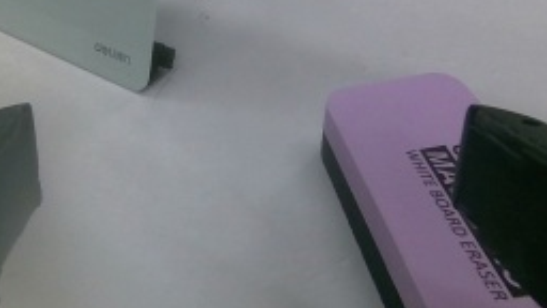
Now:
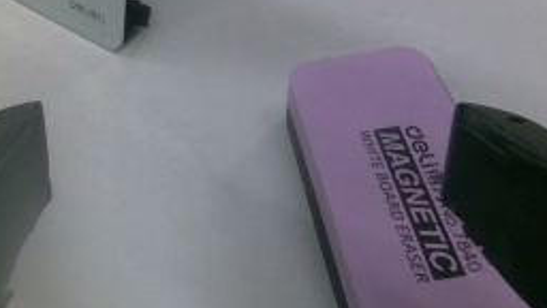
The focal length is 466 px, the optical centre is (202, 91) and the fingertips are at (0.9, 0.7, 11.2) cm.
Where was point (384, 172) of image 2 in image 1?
[438, 189]
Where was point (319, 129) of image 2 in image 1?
[362, 147]
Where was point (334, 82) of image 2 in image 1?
[372, 105]
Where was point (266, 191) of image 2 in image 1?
[305, 222]
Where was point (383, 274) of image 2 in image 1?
[455, 292]
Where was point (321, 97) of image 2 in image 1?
[361, 117]
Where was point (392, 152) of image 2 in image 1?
[442, 170]
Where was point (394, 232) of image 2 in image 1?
[459, 248]
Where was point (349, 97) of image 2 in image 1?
[389, 118]
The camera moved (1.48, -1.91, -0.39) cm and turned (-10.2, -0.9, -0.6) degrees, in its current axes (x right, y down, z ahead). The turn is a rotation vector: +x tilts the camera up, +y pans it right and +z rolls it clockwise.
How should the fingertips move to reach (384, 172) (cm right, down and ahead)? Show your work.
Same point in image 1: (438, 189)
Lens distortion: small
With the camera's turn undone = (438, 189) rotated by (10.2, 0.9, 0.6) degrees = (441, 108)
Parallax in y = 108 - 172 = -64 px
Pixels from centre = 108 - 91 = 17 px
Depth = (focal length * move down - pixels from centre * move ahead) / parallax = (466 * (-1.91) - 17 * (-0.39)) / (-64) = (-890.06 - (-6.63)) / (-64) = -883.43 / (-64) = 13.8 cm
Right of the camera = (x - centre x) * depth / focal length = (384 - 202) * 13.8 / 466 = 5.4 cm
Down from the camera = (y - centre y) * depth / focal length = (172 - 91) * 13.8 / 466 = 2.4 cm
From the fingertips = (right, down, depth) - fingertips = (5.4, 2.4, 13.8) - (0.9, 0.7, 11.2) = (4.5, 1.7, 2.6) cm
Is that point where the fingertips would close? no
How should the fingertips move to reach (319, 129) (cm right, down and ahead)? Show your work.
Same point in image 1: (362, 147)
Lens distortion: small
With the camera's turn undone = (362, 147) rotated by (10.2, 0.9, 0.6) degrees = (369, 66)
Parallax in y = 66 - 129 = -63 px
Pixels from centre = 66 - 91 = -25 px
Depth = (focal length * move down - pixels from centre * move ahead) / parallax = (466 * (-1.91) - (-25) * (-0.39)) / (-63) = (-890.06 - 9.75) / (-63) = -899.81 / (-63) = 14.3 cm
Right of the camera = (x - centre x) * depth / focal length = (319 - 202) * 14.3 / 466 = 3.6 cm
Down from the camera = (y - centre y) * depth / focal length = (129 - 91) * 14.3 / 466 = 1.2 cm
From the fingertips = (right, down, depth) - fingertips = (3.6, 1.2, 14.3) - (0.9, 0.7, 11.2) = (2.7, 0.5, 3.1) cm
Is that point where the fingertips would close? no
